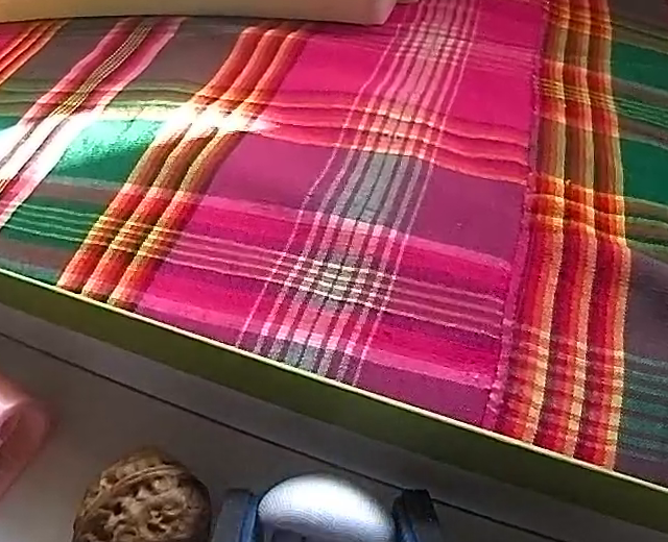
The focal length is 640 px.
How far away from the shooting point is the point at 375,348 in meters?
0.16

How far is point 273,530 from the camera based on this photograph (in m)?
0.11

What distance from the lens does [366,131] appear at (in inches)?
8.53

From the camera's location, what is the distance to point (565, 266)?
0.576ft

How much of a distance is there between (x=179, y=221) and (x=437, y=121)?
96 mm

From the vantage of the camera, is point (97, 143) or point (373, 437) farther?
point (97, 143)

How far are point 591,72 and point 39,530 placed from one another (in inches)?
10.03

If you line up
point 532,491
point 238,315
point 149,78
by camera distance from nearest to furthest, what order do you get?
point 532,491 < point 238,315 < point 149,78

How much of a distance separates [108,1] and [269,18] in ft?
0.29

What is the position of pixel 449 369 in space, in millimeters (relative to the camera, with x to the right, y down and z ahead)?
(28, 24, 155)

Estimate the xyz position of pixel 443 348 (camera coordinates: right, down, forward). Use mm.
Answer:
(27, 19, 159)

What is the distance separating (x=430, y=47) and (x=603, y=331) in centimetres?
14.9

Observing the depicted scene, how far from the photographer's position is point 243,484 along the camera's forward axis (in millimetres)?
135

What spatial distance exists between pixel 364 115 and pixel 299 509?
0.15 meters

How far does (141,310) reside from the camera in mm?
170

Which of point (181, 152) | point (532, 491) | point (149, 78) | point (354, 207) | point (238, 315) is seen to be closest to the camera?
point (532, 491)

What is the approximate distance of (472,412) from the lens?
0.15 m

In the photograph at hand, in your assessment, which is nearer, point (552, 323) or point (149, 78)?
point (552, 323)

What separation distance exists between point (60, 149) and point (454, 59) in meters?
0.16

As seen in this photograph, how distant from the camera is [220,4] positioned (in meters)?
0.28

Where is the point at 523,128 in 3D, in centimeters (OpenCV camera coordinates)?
(6.7, -5.2, 21.9)

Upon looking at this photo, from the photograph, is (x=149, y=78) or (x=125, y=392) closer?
(x=125, y=392)

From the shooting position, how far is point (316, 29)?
10.57 inches
